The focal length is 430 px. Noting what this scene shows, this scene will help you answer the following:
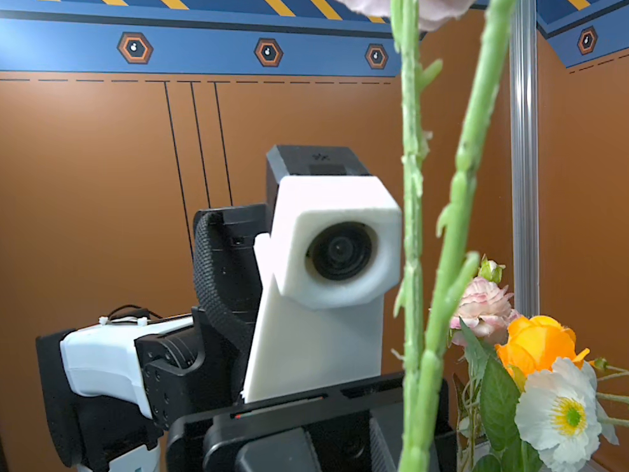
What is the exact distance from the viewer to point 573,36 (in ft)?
2.476

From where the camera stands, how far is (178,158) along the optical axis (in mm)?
777

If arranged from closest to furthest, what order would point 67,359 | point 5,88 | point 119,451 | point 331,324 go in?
point 331,324
point 67,359
point 119,451
point 5,88

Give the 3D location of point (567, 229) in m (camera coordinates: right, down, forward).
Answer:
(0.532, -0.015, 0.811)

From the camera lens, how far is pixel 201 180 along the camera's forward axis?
787 millimetres

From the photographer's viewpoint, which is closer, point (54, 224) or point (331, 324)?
point (331, 324)

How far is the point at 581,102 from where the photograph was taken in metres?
0.750

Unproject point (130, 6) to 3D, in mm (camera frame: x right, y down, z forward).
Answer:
(-263, -321, 742)

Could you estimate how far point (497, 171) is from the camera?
0.902m

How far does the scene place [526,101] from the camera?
0.866m

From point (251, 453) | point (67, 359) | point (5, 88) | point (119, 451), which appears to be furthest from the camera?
point (5, 88)

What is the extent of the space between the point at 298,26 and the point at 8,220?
52.5 cm

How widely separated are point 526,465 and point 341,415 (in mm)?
214

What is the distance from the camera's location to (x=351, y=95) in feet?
2.691

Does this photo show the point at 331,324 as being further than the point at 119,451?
No

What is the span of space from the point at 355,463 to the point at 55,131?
0.740 metres

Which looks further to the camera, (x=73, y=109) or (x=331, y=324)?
(x=73, y=109)

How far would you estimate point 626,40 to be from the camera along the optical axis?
0.645 metres

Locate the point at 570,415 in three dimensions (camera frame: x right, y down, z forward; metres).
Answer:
(0.167, 0.111, 0.247)

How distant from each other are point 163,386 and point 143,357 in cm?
3.3

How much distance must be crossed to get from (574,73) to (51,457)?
1113 millimetres

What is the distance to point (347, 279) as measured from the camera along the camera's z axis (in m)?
0.127

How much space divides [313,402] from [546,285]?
915 millimetres
